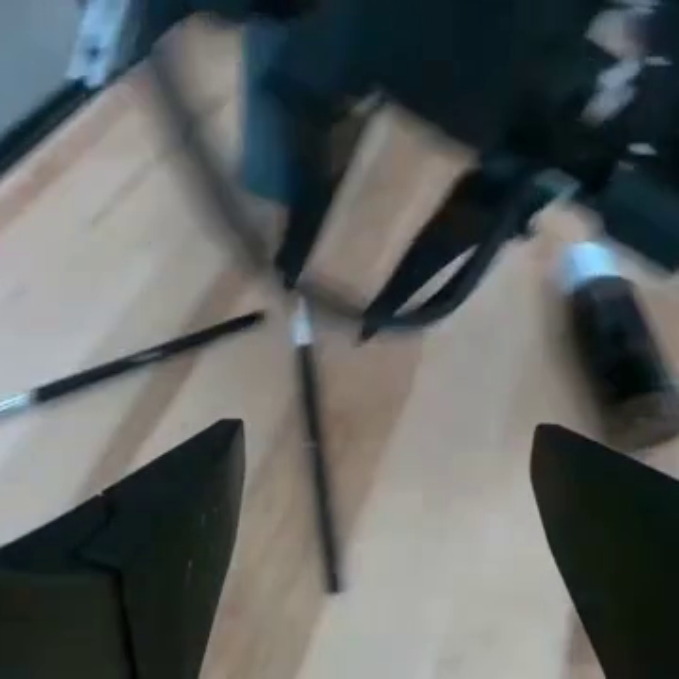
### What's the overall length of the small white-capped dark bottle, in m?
About 0.102 m.

